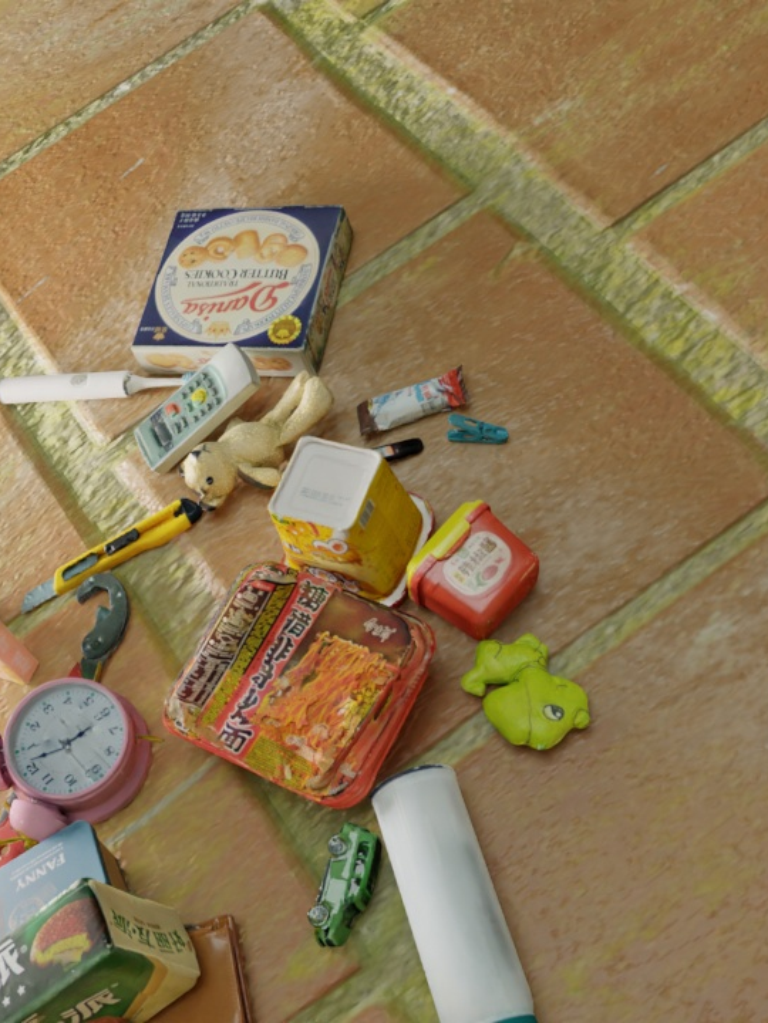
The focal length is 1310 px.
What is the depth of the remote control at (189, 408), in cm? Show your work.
Edge pixels: (141, 454), (250, 359)
Physical span across the view ~ 13.3 cm
Span in the image = sqrt((250 - 141)**2 + (454 - 359)**2) = 145 px
Distance from the camera = focal length * physical span / span in the image = 1310 * 13.3 / 145 = 120.2 cm
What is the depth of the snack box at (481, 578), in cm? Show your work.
Edge pixels: (500, 519), (419, 605)
Physical span across the view ~ 9.4 cm
Span in the image = sqrt((500 - 419)**2 + (605 - 519)**2) = 118 px
Distance from the camera = focal length * physical span / span in the image = 1310 * 9.4 / 118 = 104.4 cm
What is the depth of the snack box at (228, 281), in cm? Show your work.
Edge pixels: (147, 295), (339, 295)
Physical span across the view ~ 18.9 cm
Span in the image = 339 - 147 = 192 px
Distance from the camera = focal length * physical span / span in the image = 1310 * 18.9 / 192 = 129.0 cm
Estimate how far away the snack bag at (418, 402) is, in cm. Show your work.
Edge pixels: (358, 420), (464, 386)
Physical span across the view ~ 10.1 cm
Span in the image = sqrt((464 - 358)**2 + (420 - 386)**2) = 111 px
Distance from the camera = focal length * physical span / span in the image = 1310 * 10.1 / 111 = 119.2 cm
